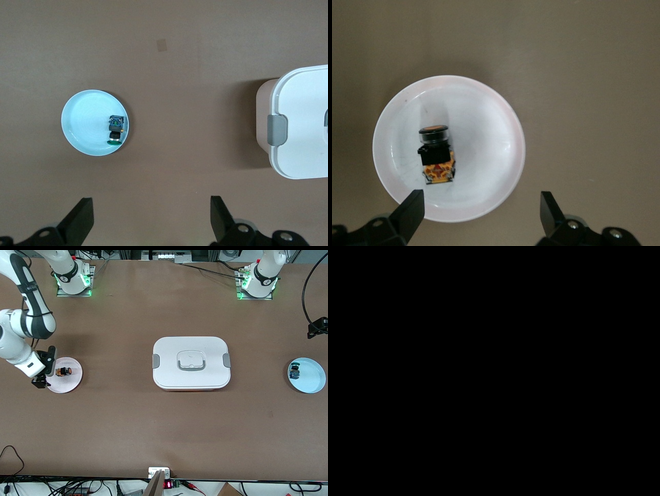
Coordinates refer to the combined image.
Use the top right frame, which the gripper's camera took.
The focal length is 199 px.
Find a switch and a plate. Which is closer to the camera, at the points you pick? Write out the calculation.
Switch: at (436, 152), depth ≈ 23.0 cm
Plate: at (485, 128), depth ≈ 25.5 cm
Compare the depths: 23.0 < 25.5
Closer to the camera: switch
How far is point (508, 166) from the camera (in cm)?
25.9
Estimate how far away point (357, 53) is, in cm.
24.0
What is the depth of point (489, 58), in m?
0.251
